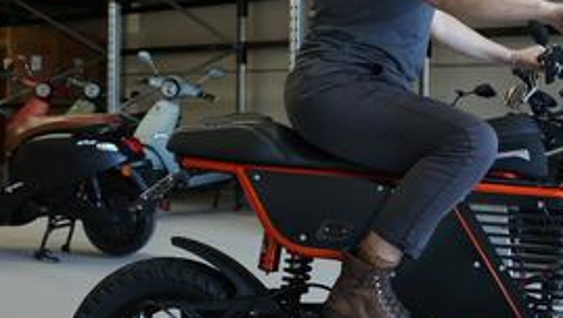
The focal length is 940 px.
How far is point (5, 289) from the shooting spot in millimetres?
3744

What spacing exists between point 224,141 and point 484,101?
3680mm

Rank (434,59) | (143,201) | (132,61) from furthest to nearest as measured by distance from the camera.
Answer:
(132,61) → (434,59) → (143,201)

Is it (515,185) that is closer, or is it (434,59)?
(515,185)

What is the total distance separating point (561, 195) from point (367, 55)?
473 millimetres

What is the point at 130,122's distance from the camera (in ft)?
14.6

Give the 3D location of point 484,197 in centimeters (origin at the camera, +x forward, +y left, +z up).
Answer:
(182, -40, -8)

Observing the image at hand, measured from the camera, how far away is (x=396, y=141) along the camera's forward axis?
5.71ft

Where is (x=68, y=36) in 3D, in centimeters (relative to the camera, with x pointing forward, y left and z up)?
(779, 169, 99)

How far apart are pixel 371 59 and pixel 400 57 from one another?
0.07m

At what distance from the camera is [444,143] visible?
5.53ft

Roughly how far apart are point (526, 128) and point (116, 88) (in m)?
4.68

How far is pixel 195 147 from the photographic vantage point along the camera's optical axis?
191 cm

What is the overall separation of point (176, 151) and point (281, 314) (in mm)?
386

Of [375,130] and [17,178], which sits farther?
[17,178]

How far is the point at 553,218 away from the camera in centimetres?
182

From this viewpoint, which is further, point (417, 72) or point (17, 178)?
point (17, 178)

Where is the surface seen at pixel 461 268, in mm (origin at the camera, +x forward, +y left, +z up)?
(1831, -353, -216)

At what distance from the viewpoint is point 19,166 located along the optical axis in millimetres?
4353

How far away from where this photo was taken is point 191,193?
277 inches

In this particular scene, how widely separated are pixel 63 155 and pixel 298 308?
2.49 metres

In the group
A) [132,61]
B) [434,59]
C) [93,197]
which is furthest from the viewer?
[132,61]

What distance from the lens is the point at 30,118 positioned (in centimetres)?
580
